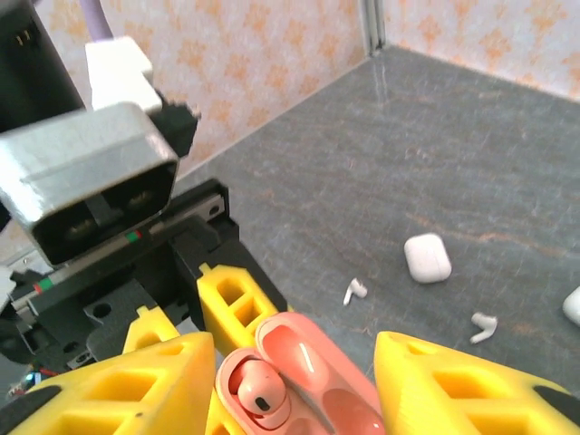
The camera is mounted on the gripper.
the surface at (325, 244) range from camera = 48 cm
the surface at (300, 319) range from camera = 12 cm
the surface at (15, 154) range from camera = 8 cm
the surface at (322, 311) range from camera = 42 cm
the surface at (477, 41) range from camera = 62 cm
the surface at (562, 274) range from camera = 37 cm
